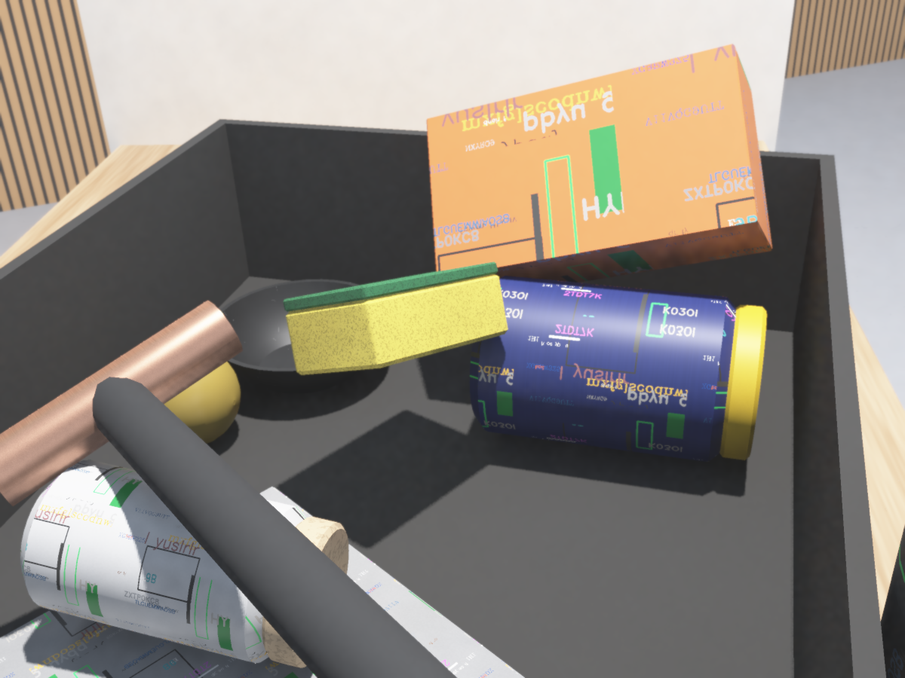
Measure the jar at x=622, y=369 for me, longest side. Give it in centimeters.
The length of the jar at x=622, y=369 is about 14.2 centimetres.

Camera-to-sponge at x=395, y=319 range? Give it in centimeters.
In this image, the depth of the sponge at x=395, y=319 is roughly 44.4 centimetres.

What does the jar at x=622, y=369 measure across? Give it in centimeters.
Width-wise, the jar at x=622, y=369 comes in at 8.3 centimetres.

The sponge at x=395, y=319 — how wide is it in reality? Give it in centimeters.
For the sponge at x=395, y=319, the width is 3.6 centimetres.

